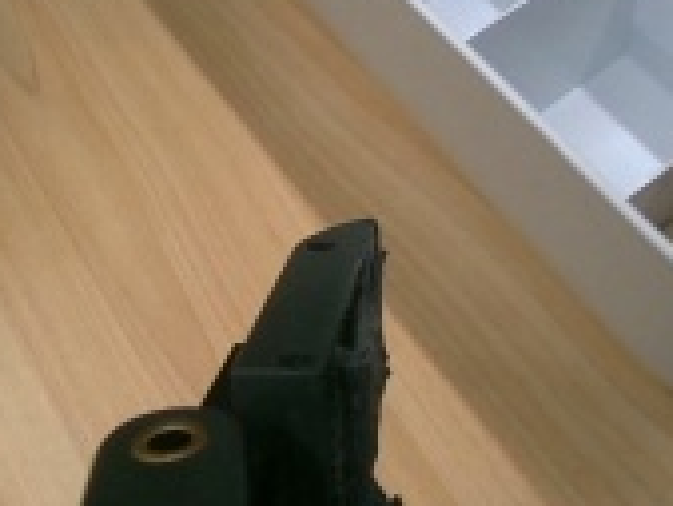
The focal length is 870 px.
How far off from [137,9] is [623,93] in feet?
0.58

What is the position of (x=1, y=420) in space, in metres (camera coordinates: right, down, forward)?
(-0.092, 0.047, 0.262)

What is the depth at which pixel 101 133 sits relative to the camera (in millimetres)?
302

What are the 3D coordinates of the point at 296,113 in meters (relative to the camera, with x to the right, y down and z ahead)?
(-0.012, -0.047, 0.293)

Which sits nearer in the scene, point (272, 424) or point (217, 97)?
point (272, 424)

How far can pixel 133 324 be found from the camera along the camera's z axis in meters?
0.27

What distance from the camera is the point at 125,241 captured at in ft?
0.92

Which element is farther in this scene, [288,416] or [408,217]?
[408,217]

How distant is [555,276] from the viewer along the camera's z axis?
250 millimetres

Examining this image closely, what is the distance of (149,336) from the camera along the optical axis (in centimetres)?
26.5

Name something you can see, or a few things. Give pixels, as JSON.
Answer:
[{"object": "tray wall", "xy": [428, 125]}]

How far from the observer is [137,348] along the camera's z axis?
0.26 m

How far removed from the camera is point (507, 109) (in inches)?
7.43

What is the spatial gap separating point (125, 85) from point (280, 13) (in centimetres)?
5.9

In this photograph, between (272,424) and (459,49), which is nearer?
(272,424)

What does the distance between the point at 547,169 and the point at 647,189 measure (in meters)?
0.03

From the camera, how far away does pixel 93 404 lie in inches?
10.19

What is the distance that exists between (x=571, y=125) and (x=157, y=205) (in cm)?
13.4
